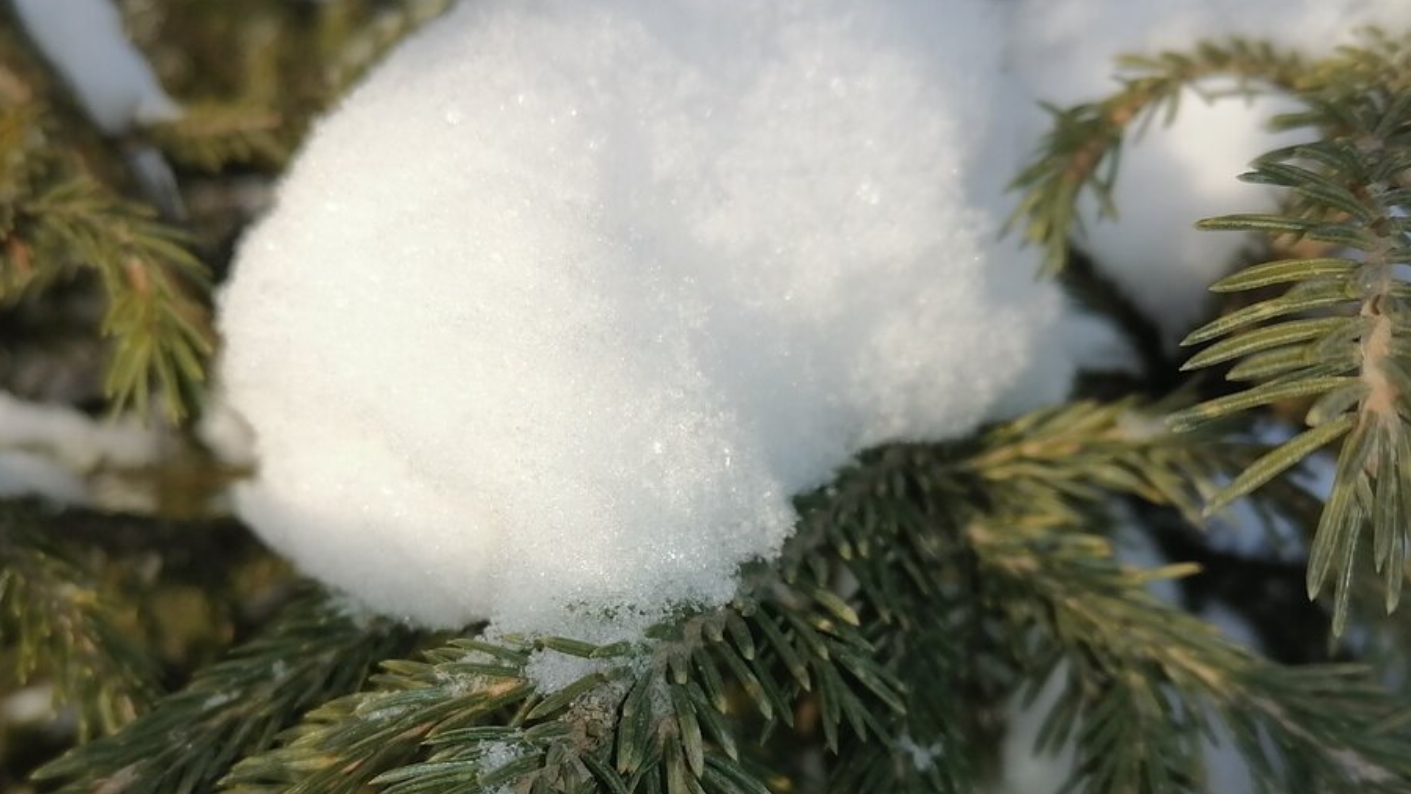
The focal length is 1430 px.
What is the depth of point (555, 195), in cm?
18.5
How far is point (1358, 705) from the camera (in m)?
0.192
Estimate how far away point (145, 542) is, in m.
0.237
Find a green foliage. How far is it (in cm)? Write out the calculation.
Pixel: (1397, 314)
Edge pixels: (1391, 54), (1397, 601)
Span in the image = √((1397 − 1391)² + (601 − 54)²) = 547 px
Actual span ≈ 5.8 cm
Distance = focal length × actual span / span in the image = 1430 × 5.8 / 547 = 15.2 cm
